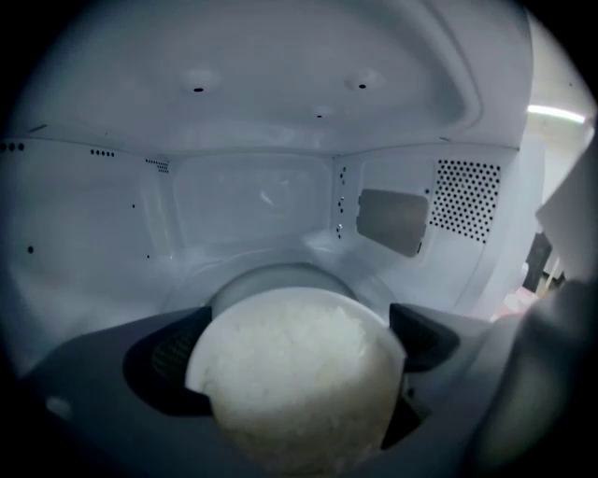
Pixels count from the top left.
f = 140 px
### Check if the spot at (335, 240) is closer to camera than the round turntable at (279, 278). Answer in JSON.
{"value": false}

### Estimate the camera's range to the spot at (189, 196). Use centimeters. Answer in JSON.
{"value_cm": 17.4}

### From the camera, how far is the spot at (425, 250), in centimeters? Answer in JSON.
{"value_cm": 12.0}

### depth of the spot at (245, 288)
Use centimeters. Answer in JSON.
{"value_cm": 17.0}

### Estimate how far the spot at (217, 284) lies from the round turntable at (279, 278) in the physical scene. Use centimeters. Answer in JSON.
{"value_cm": 9.0}

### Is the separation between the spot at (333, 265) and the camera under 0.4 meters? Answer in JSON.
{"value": true}

